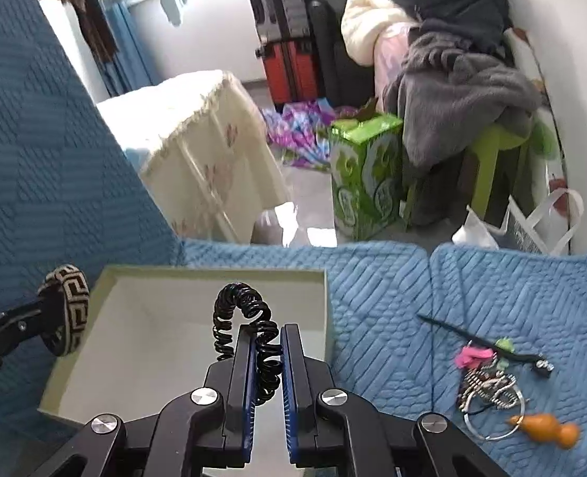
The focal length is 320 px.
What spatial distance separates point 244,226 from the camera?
0.839 m

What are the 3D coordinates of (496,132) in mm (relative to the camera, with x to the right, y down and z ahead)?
(424, -220, 547)

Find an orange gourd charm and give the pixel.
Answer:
(546, 428)

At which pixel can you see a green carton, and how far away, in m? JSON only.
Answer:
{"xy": [365, 173], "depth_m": 0.809}

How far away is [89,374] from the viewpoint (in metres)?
0.267

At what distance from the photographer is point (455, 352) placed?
0.952 ft

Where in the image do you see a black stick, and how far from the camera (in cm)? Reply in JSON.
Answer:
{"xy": [478, 342], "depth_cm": 28.4}

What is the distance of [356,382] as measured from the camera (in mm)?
292

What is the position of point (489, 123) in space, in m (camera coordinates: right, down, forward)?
(0.394, -0.229, 0.527)

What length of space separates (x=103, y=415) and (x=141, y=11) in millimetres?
2622

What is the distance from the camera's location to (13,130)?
0.217 m

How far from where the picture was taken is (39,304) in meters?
0.128

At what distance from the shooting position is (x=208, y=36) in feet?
6.296

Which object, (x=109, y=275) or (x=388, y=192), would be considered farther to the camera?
(x=388, y=192)

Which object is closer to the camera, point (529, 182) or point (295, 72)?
point (529, 182)

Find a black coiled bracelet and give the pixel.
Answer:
(241, 305)

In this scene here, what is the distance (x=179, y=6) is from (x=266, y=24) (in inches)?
19.76

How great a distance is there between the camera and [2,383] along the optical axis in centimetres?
18.4

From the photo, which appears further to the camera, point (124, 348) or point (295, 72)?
point (295, 72)

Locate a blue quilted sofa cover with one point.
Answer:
(557, 300)

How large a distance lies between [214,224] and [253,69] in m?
1.895

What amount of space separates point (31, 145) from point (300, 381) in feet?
1.113
